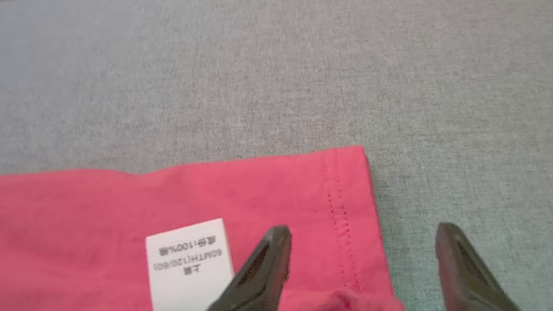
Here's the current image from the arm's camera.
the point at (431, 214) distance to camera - 0.154 metres.
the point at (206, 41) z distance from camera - 0.261 metres.
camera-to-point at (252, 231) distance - 0.164 metres.
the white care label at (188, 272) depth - 0.157 metres.
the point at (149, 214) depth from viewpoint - 0.180 metres.
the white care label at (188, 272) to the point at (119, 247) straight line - 0.037 metres.
